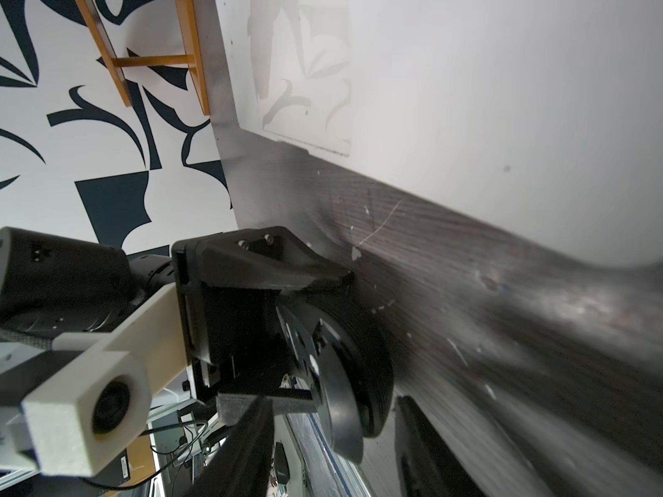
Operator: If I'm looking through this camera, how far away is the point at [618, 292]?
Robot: 4.9 cm
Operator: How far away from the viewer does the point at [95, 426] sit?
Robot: 10.3 cm
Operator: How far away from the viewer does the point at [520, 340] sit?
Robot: 6.9 cm
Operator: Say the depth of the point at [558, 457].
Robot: 6.7 cm
